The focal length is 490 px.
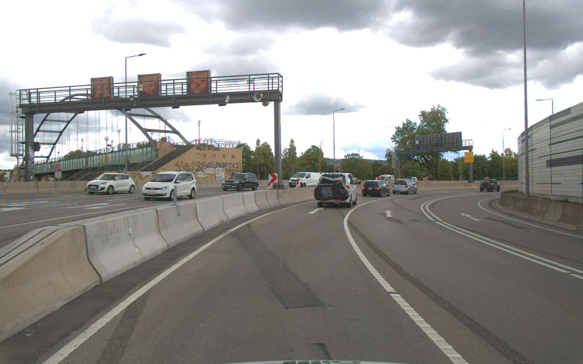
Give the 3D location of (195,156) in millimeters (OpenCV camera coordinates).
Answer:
(-11693, -2505, 57004)

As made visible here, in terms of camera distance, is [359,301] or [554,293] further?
[554,293]

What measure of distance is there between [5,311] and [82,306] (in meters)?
1.26

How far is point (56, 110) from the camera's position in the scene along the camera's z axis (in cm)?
3311

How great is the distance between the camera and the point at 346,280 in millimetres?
7679

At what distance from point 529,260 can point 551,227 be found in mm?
9617

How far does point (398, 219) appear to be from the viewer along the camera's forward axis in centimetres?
2017

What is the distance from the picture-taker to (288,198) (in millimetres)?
29268

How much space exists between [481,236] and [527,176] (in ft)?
51.0

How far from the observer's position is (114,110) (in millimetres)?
32618

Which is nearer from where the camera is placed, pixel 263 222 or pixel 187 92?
pixel 263 222

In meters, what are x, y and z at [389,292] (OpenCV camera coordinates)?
(1.29, 1.50, 6.83)

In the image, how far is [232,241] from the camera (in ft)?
40.2

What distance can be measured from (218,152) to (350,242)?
4824 cm

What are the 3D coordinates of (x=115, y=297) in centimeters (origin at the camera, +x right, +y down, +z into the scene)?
(-236, 148, 640)

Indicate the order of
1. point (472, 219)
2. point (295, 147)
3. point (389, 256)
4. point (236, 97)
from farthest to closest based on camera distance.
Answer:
1. point (295, 147)
2. point (236, 97)
3. point (472, 219)
4. point (389, 256)

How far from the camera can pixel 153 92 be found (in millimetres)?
32615

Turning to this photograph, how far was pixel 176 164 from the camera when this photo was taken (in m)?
55.4

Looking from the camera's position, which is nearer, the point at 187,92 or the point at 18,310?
the point at 18,310

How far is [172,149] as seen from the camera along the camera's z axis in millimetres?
61573

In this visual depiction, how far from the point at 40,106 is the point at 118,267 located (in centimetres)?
3012

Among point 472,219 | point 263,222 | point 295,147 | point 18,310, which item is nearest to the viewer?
point 18,310

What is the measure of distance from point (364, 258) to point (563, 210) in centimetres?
1455
